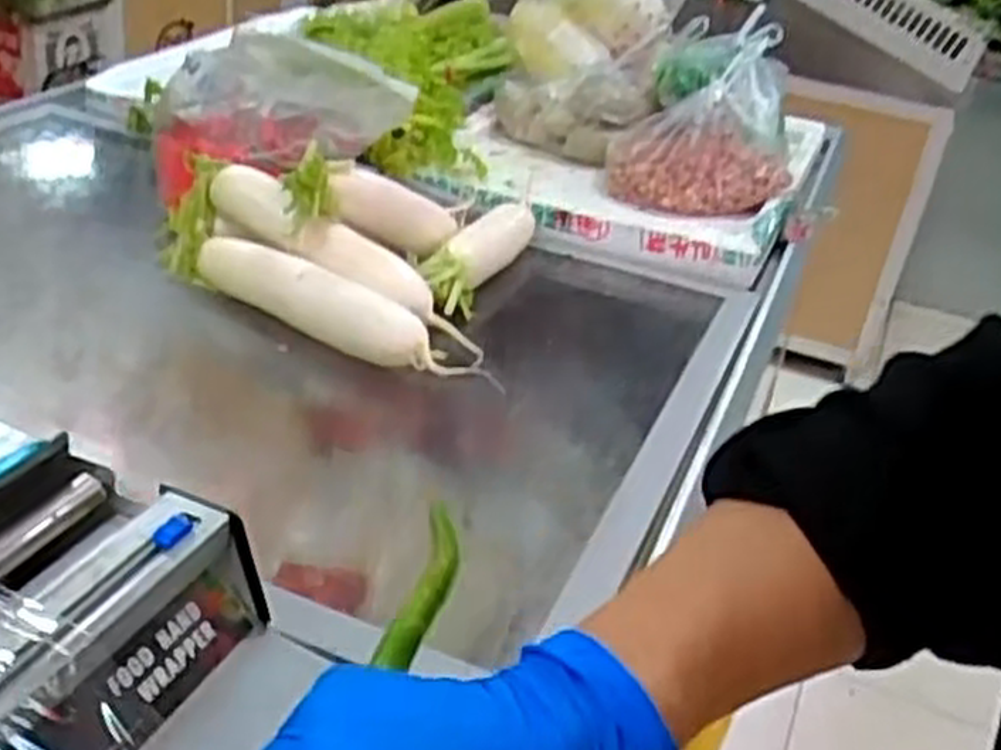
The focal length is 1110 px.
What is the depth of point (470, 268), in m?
1.118
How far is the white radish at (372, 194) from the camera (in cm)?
108.7
